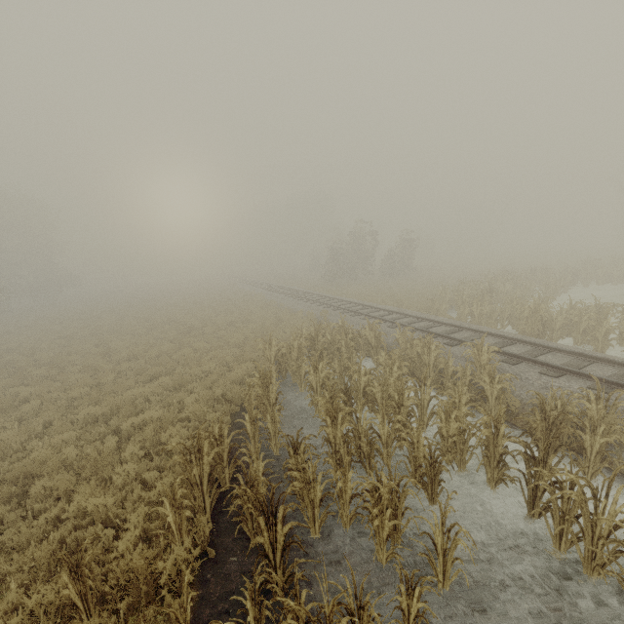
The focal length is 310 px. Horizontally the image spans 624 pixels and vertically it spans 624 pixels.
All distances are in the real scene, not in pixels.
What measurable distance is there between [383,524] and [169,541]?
3.61 meters

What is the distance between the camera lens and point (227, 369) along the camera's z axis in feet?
43.8

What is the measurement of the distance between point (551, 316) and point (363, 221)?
87.9 feet

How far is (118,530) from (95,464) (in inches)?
80.8

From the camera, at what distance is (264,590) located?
481 centimetres

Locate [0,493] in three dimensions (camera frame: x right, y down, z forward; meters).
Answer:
(-6.91, 4.03, 6.92)

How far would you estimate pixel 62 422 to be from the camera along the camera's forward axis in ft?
30.9

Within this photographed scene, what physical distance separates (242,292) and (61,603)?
32499mm

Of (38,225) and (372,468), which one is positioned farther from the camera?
(38,225)

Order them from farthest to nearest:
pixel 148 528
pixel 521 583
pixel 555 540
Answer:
pixel 148 528, pixel 555 540, pixel 521 583

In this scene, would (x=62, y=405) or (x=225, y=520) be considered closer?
(x=225, y=520)

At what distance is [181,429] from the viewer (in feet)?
29.0

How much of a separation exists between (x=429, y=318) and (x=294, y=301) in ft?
42.9

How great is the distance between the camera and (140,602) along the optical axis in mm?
4746

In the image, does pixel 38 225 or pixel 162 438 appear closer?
pixel 162 438

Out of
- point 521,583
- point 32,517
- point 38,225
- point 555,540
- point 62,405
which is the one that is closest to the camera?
point 521,583

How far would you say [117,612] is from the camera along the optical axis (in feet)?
15.3

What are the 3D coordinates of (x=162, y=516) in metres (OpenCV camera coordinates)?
(-2.95, 4.02, 6.14)

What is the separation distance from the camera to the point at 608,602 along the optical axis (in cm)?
436
